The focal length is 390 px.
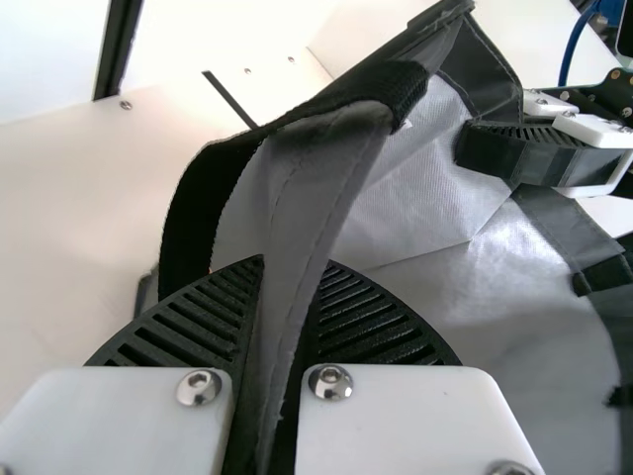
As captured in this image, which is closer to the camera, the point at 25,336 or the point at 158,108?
the point at 25,336

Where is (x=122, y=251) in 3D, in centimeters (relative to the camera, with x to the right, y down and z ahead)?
(-22.3, 2.3, 43.9)

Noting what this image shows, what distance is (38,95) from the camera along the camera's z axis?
0.431m

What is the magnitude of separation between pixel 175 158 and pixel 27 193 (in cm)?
17.9

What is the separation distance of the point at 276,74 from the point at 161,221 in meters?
0.412

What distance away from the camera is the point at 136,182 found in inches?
19.13

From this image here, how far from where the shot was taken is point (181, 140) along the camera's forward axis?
55.3 centimetres

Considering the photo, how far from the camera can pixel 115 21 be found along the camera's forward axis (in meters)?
0.412

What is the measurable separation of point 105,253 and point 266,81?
1.470ft

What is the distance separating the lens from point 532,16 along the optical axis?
0.647m

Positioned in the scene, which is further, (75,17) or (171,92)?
(171,92)

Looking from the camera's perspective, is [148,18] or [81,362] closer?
[81,362]

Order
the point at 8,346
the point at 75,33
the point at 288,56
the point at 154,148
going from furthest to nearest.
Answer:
the point at 288,56 > the point at 154,148 > the point at 75,33 > the point at 8,346

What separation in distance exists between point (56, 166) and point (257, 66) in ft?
1.368

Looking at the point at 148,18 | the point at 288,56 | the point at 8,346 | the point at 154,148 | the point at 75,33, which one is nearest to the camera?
the point at 8,346

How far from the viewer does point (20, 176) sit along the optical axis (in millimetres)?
415

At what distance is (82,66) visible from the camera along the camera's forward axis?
43.8 centimetres

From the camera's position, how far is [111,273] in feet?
1.386

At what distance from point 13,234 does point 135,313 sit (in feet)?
0.470

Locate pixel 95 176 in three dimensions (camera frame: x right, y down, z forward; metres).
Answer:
(-0.266, -0.066, 0.460)

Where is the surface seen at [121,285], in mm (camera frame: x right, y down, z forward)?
(-216, 60, 423)

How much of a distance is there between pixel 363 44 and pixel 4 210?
2.239 feet

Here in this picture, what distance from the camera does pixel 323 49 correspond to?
0.847 meters
